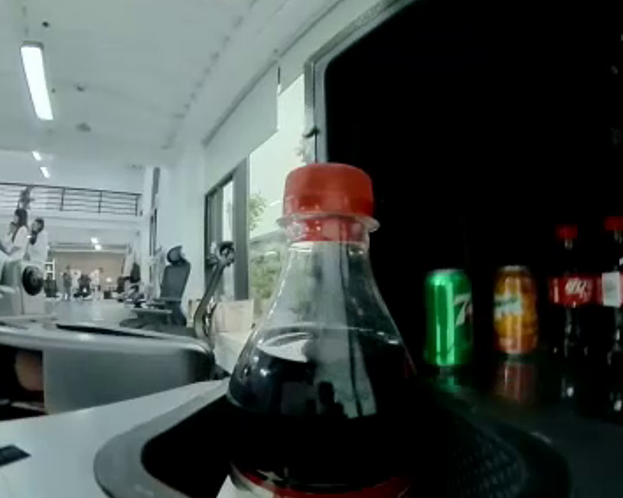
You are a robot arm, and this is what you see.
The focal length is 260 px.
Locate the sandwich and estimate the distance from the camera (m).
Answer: I can't tell, because I don't see any sandwich.
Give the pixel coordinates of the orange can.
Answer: (514, 310)
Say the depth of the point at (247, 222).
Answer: The point at (247, 222) has a depth from the camera of 2.38 metres.
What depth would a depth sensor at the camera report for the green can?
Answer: Seen from the camera, the green can lies at a depth of 0.26 metres.
